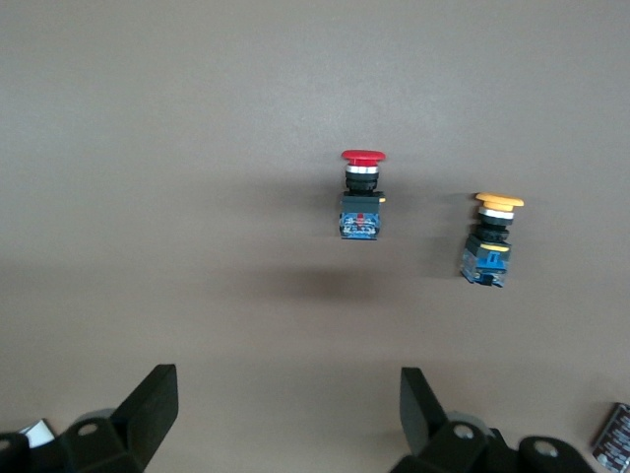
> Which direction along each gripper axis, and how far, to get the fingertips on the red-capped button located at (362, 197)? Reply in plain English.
2.0 inches right, 2.9 inches up and 7.0 inches forward in the gripper frame.
